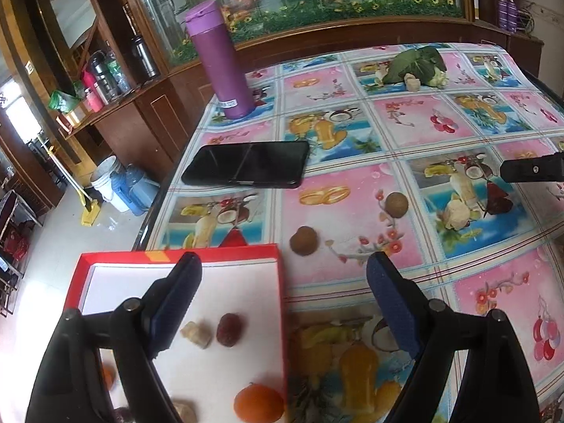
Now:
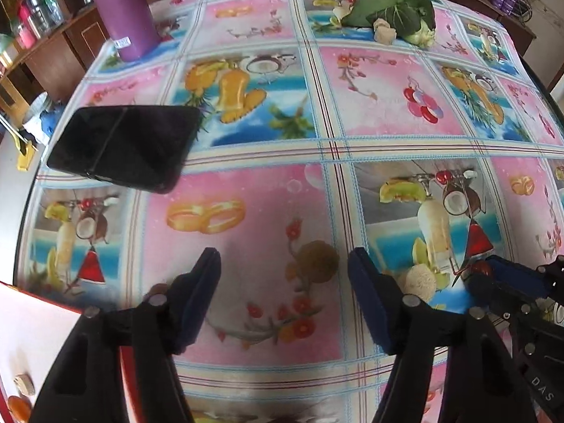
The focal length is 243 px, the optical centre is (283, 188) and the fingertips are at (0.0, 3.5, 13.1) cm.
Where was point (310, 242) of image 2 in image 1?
[391, 199]
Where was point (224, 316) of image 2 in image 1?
[344, 247]
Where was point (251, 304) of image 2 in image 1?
[361, 237]
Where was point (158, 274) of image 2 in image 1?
[296, 231]
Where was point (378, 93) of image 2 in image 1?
[414, 122]
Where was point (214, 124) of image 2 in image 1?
[318, 150]
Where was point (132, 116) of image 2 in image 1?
[259, 148]
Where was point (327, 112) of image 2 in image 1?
[386, 137]
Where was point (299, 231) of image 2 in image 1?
[383, 196]
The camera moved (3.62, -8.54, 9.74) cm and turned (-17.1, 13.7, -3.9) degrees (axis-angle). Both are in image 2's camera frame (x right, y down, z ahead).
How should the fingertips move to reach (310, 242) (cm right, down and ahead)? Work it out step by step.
Same point in image 1: (391, 199)
Lens distortion: small
Corrected for the turn = (391, 199) rotated by (17.1, -13.7, 3.9) degrees = (330, 132)
Parallax in y = 132 - 242 = -110 px
Pixels from centre = 132 - 188 = -56 px
Depth = (focal length * move down - pixels from centre * move ahead) / parallax = (243 * (-8.54) - (-56) * 9.74) / (-110) = (-2075.22 - (-545.44)) / (-110) = -1529.78 / (-110) = 13.9 cm
Right of the camera = (x - centre x) * depth / focal length = (310 - 283) * 13.9 / 243 = 1.5 cm
Down from the camera = (y - centre y) * depth / focal length = (242 - 188) * 13.9 / 243 = 3.1 cm
From the fingertips = (right, down, depth) - fingertips = (1.5, 3.1, 13.9) - (0.0, 3.5, 13.1) = (1.5, -0.4, 0.8) cm
Between the fingers? maybe
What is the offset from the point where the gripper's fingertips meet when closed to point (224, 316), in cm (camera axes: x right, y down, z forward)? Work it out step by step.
Same point in image 1: (344, 247)
Lens distortion: too large to triangulate
Depth by eye: about 12.4 cm
Right of the camera: about -3.4 cm
Down from the camera: about 7.4 cm
From the fingertips = (right, down, depth) - fingertips = (-3.4, 7.4, 12.4) - (0.0, 3.5, 13.1) = (-3.4, 3.9, -0.7) cm
Between the fingers? no
